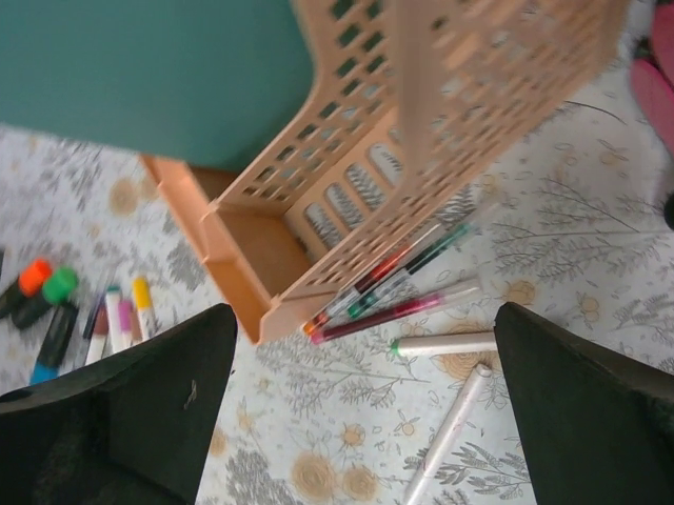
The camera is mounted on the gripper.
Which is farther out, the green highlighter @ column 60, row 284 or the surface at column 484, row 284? My answer is the green highlighter @ column 60, row 284.
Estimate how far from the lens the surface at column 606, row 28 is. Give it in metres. Roughly 0.231 m.
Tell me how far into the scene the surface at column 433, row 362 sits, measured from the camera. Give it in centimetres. I'd say 33.5 cm.
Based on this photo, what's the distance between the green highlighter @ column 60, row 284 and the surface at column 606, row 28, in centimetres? My estimate is 52.3 cm.
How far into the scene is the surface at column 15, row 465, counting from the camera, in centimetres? It's 6.0 cm away.
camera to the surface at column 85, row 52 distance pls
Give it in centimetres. That's 19.6 cm.
